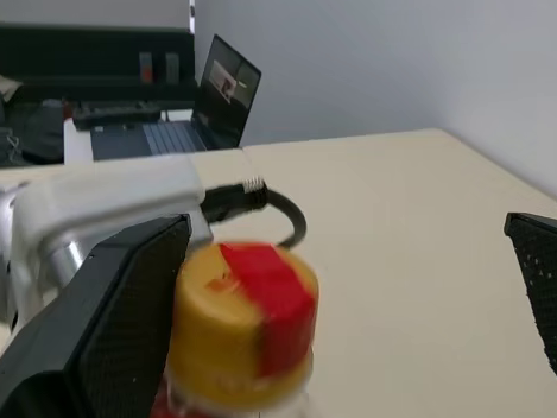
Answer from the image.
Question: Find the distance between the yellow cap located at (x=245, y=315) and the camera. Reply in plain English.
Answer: The depth of the yellow cap located at (x=245, y=315) is 0.079 m.

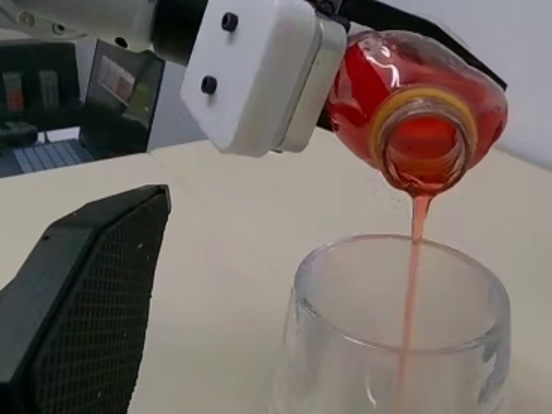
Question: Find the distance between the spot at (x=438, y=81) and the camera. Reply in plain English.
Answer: The depth of the spot at (x=438, y=81) is 0.168 m.

